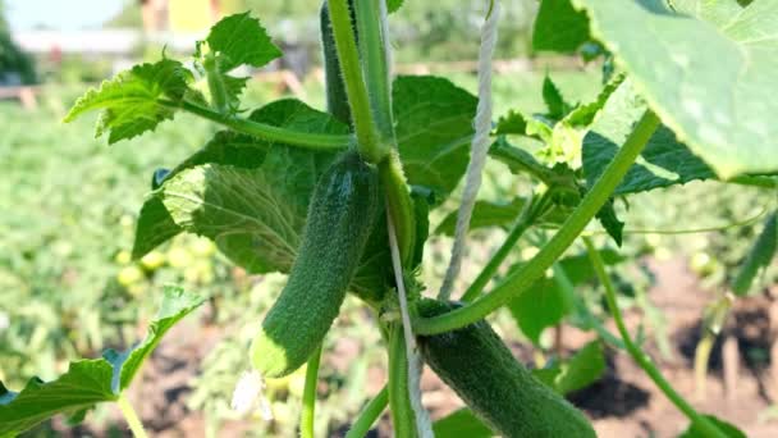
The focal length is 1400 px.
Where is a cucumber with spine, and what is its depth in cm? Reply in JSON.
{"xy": [320, 267], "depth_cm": 58.2}
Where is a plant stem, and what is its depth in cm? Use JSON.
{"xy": [554, 243], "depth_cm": 58.5}
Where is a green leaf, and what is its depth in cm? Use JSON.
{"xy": [259, 187], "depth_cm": 68.2}
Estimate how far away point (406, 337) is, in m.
0.617
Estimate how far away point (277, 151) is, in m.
0.673
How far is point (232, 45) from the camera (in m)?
0.659
